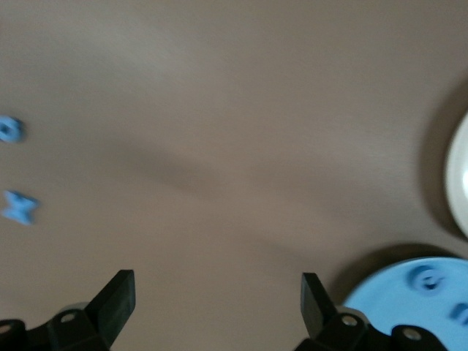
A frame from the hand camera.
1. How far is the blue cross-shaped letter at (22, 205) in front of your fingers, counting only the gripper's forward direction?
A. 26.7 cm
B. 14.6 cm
B
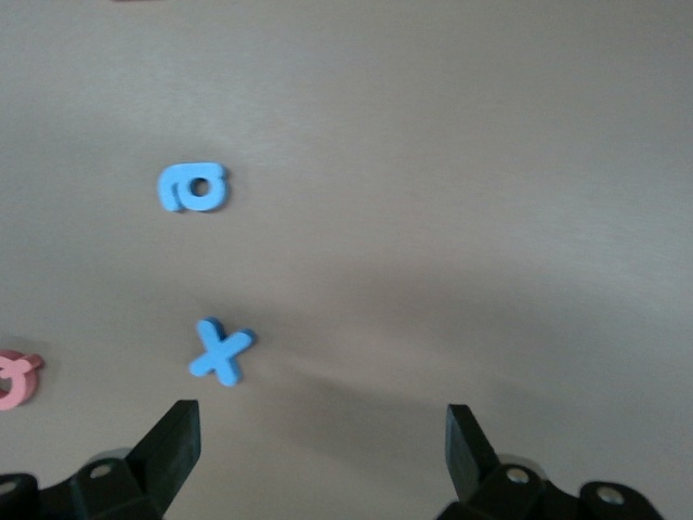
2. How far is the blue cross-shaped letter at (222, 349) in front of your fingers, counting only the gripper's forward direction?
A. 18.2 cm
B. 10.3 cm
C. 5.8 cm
C
